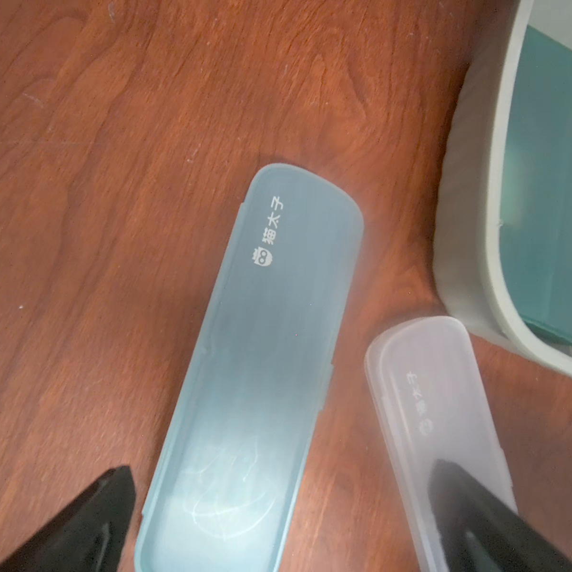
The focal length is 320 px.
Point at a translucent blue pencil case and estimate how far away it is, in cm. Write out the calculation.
Location: (223, 491)
Edge pixels: (190, 362), (324, 399)
Apparent size = √((324 - 190)² + (399 - 362)²) = 139 px
Actual size ≈ 7.7 cm
Distance from the camera = focal length · actual size / apparent size = 320 · 7.7 / 139 = 17.7 cm
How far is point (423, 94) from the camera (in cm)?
23.7
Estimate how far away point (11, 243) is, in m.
0.156
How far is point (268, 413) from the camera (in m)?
0.175
